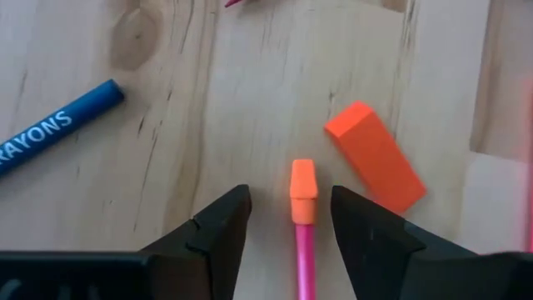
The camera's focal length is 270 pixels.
**A list of the two items meant to run from left to right was accidentally written right to left. Which item heads that mistaken list, the blue crayon or the orange eraser cap located at x=303, y=190?
A) the orange eraser cap
B) the blue crayon**
A)

**With x increasing toward the image's left edge, which of the orange eraser block located at x=375, y=157 or the blue crayon has the larger x?
A) the orange eraser block
B) the blue crayon**
B)

**Scanning the photo from top to bottom, do you reach the blue crayon after the orange eraser cap located at x=303, y=190?
A) no
B) yes**
A)

